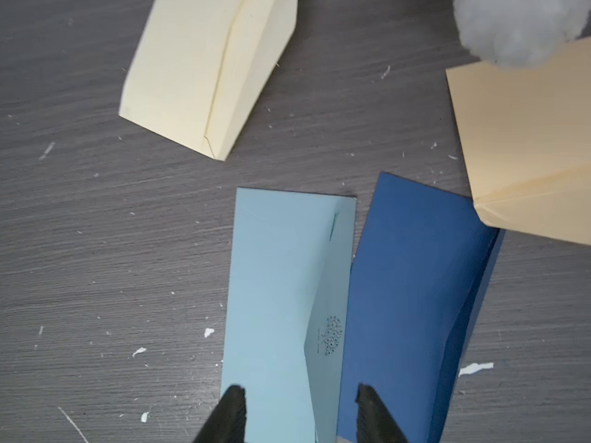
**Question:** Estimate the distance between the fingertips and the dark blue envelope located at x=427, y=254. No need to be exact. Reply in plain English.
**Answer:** approx 19 cm

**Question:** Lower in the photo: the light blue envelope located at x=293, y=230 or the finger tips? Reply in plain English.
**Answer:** The finger tips are lower in the photo.

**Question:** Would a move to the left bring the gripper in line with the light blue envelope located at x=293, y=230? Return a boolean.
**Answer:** true

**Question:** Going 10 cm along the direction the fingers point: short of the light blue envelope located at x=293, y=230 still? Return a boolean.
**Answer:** true

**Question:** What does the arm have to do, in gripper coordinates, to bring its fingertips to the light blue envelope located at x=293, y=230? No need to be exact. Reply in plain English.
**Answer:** You'd move 1 cm left, 4 cm down and 18 cm forward.

